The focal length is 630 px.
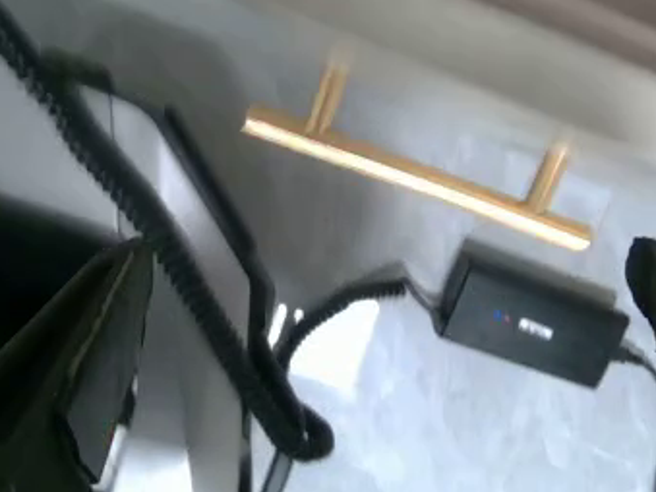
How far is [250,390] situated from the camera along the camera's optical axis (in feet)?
1.64

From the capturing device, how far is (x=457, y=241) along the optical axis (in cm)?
73.5

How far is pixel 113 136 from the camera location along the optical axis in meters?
0.43

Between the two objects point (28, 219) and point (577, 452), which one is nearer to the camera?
point (28, 219)

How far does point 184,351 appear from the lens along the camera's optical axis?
482mm

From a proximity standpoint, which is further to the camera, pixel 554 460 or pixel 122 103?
pixel 554 460

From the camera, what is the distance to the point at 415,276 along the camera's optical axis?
2.443 feet

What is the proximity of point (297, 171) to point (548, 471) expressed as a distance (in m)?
0.52

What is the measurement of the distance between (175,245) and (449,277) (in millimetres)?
384

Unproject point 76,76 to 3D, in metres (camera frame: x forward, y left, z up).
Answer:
(0.426, 0.166, 0.112)

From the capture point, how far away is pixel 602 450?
0.82m

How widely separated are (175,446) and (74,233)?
18.3cm

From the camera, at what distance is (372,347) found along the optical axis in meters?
0.77

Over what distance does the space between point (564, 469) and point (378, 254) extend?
40.0 cm

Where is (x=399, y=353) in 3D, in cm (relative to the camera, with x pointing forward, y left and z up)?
(77.2, -8.8, -13.3)

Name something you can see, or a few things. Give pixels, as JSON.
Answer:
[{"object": "gold bar handle", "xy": [418, 175]}]

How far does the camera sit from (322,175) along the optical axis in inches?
27.93
